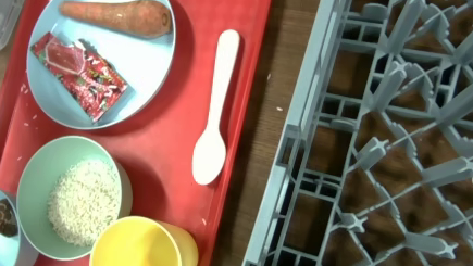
Suppose the red wrapper at (78, 66) and the spoon at (209, 150) swapped positions. From the camera's view, which side of the red wrapper at (78, 66) would the spoon at (209, 150) sit on, left or right?
Left.

To guide a person at the camera from the spoon at (209, 150) to the red wrapper at (78, 66), do I say go right or left?
Left.

